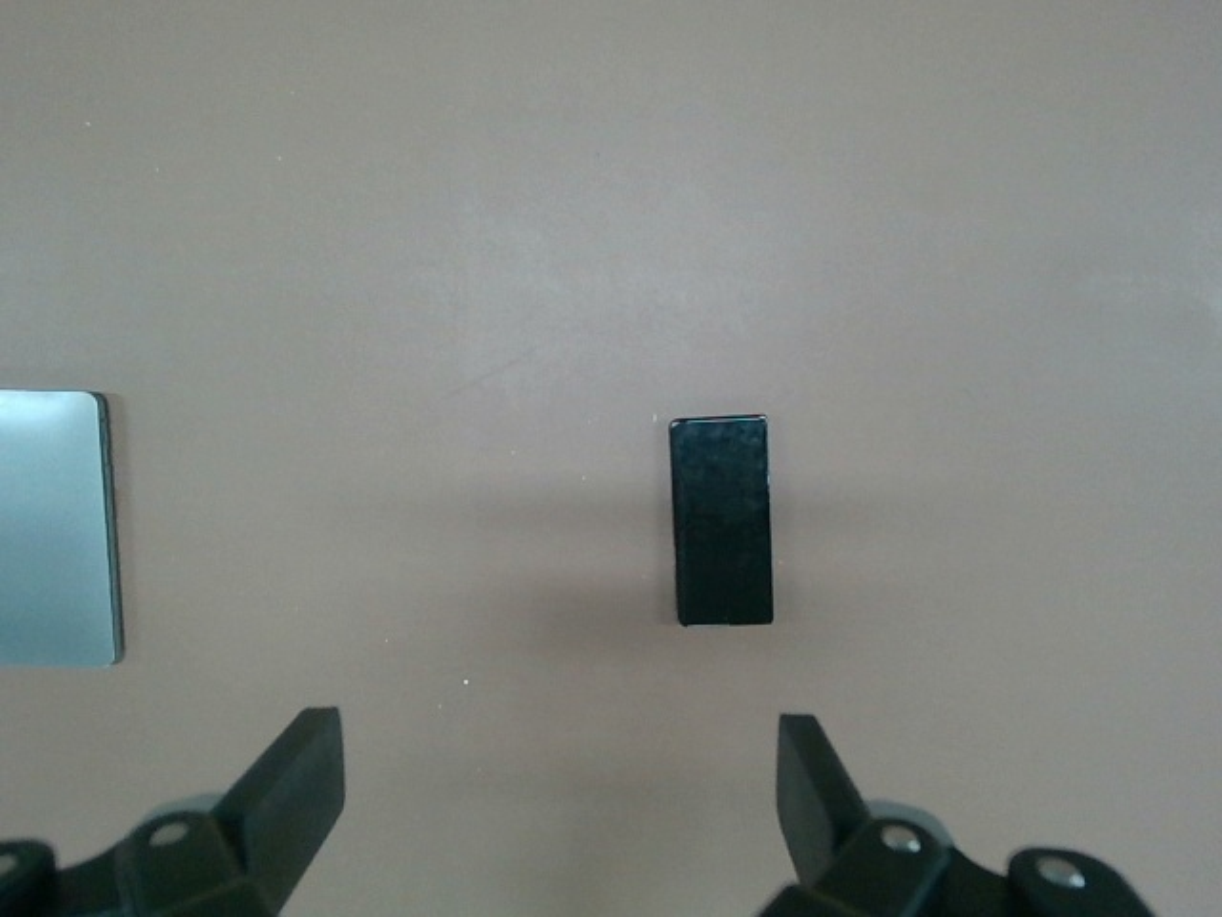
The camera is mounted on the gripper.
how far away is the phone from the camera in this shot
It's 0.545m away.
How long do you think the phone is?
0.154m or so.
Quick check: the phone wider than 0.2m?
no
